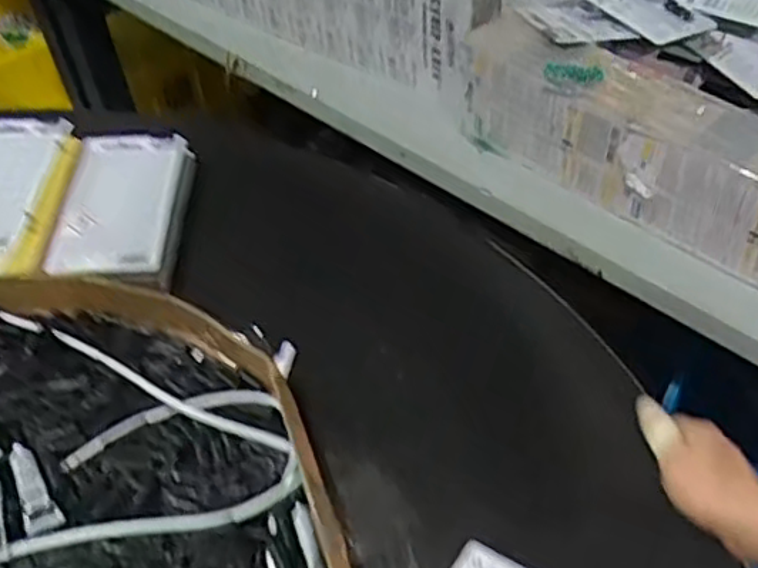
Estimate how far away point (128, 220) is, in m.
0.630
